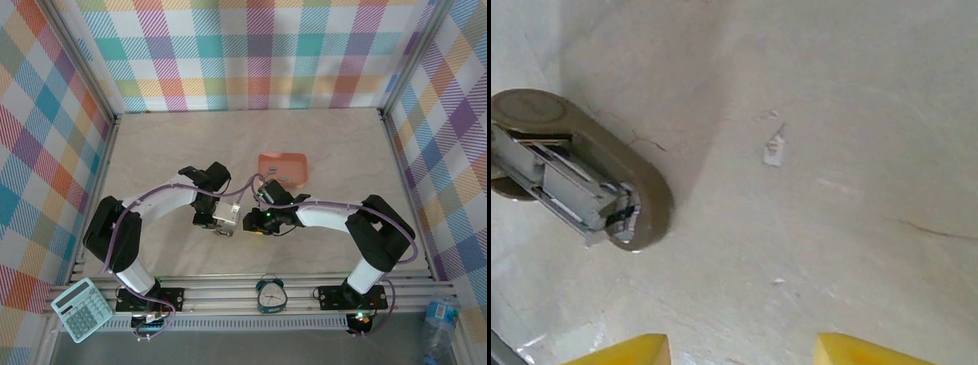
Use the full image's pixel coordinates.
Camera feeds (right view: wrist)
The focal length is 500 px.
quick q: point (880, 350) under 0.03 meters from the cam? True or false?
False
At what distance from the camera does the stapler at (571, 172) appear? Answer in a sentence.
Its depth is about 0.140 meters.
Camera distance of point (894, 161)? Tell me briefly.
0.096 meters.
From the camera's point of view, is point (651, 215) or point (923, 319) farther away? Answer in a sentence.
Point (651, 215) is deeper.
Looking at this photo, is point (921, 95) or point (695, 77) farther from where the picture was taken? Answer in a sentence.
Point (695, 77) lies farther out.
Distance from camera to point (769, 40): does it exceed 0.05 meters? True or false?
True
